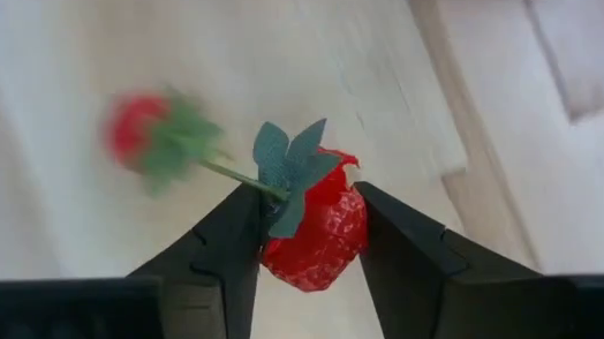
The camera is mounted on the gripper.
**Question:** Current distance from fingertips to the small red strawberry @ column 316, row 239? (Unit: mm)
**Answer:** 24mm

